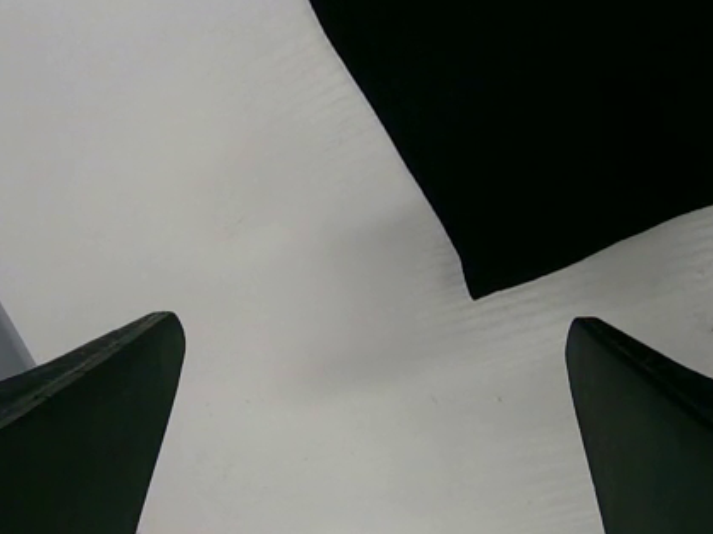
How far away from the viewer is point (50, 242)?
28.9 cm

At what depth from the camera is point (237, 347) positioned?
27.1cm

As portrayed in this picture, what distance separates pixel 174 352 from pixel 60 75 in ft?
0.519

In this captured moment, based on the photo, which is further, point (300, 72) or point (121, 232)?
point (121, 232)

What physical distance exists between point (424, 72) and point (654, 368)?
12.8 cm

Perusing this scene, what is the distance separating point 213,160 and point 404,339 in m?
0.095

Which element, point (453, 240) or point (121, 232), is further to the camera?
point (121, 232)

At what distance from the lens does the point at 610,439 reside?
11.8cm

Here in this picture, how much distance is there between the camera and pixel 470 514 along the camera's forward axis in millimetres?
257

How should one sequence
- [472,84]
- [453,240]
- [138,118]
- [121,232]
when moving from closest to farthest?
[472,84] < [453,240] < [138,118] < [121,232]

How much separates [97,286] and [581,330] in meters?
0.217

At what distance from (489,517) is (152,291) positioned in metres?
0.161

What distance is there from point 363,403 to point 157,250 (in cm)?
10.1

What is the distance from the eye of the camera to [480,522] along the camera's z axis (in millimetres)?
257

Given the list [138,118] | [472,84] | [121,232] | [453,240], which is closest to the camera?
[472,84]

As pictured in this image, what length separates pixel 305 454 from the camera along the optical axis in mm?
277

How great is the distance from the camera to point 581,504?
0.778ft

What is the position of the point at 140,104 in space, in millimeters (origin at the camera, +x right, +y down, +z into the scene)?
(-79, -60, 249)

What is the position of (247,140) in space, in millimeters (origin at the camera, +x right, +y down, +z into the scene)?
(-38, -45, 237)

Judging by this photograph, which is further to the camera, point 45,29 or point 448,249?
point 45,29

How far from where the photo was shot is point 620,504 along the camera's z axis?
113 millimetres

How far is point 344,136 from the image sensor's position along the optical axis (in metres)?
0.223

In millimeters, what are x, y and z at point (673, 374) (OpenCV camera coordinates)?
(50, 17, 102)
